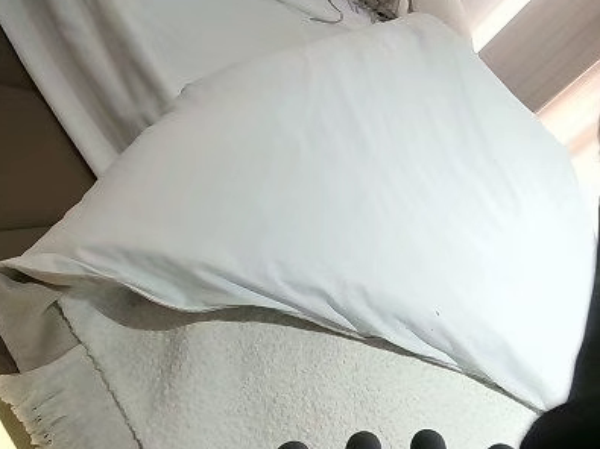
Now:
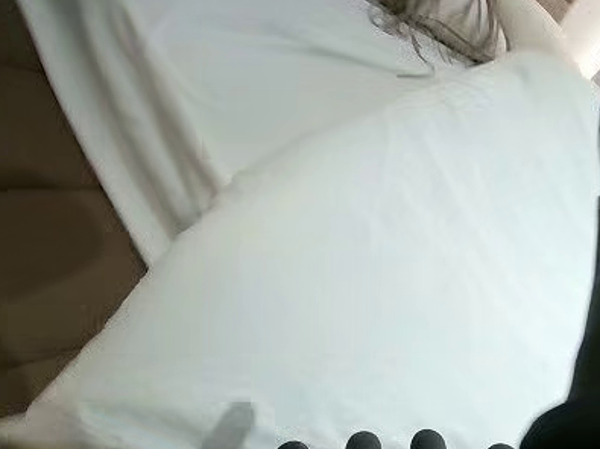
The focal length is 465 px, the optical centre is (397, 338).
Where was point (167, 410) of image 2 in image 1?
[153, 255]
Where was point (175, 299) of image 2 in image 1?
[149, 177]
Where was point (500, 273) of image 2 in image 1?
[395, 189]
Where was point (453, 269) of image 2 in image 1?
[361, 180]
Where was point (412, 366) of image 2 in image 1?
[332, 241]
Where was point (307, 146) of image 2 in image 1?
[245, 70]
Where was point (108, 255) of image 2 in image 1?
[51, 149]
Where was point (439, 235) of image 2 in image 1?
[351, 155]
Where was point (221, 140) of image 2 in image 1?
[164, 55]
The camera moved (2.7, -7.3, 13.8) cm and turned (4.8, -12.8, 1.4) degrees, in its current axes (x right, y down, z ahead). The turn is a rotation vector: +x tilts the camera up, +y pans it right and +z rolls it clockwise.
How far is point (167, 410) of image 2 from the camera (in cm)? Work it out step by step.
Same point in image 1: (153, 255)
Lens distortion: small
Corrected for the turn = (153, 255) rotated by (-4.8, 12.8, -1.4) degrees = (274, 304)
Shift in x = 274 - 167 = 107 px
Pixels from centre = 274 - 397 = -123 px
Depth = (focal length * move right - pixels from centre * move ahead) / shift = (465 * 2.7 - (-123) * 13.8) / 107 = (1255.5 - (-1697.4)) / 107 = 2952.9 / 107 = 27.6 cm
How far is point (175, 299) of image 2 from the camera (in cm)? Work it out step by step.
Same point in image 1: (149, 177)
Lens distortion: small
Corrected for the turn = (149, 177) rotated by (-4.8, 12.8, -1.4) degrees = (271, 235)
Shift in x = 271 - 175 = 96 px
Pixels from centre = 271 - 397 = -126 px
Depth = (focal length * move right - pixels from centre * move ahead) / shift = (465 * 2.7 - (-126) * 13.8) / 96 = (1255.5 - (-1738.8)) / 96 = 2994.3 / 96 = 31.2 cm
